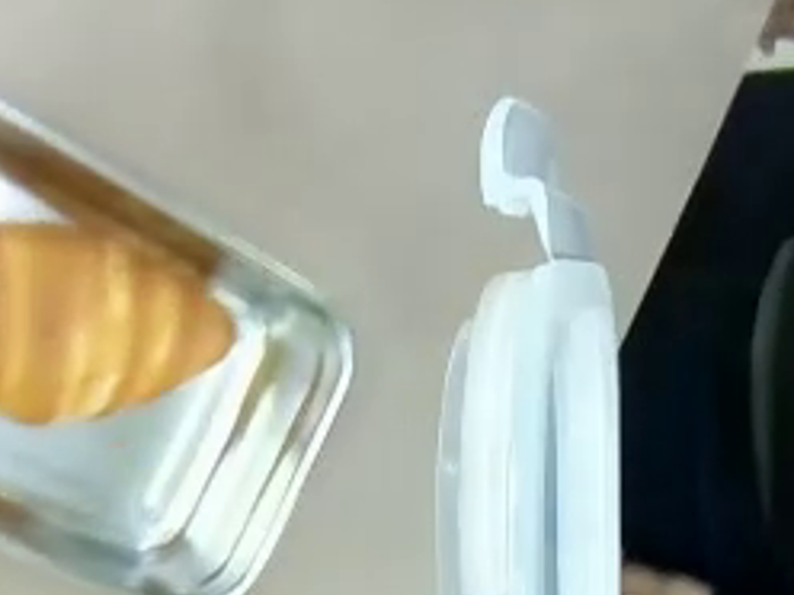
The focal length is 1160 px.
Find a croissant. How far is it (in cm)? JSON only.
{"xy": [49, 321], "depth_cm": 37.0}
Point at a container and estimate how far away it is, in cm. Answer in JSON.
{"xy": [155, 503], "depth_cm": 45.4}
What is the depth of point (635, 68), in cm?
54.1
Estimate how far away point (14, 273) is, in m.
0.36
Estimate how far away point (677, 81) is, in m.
0.56
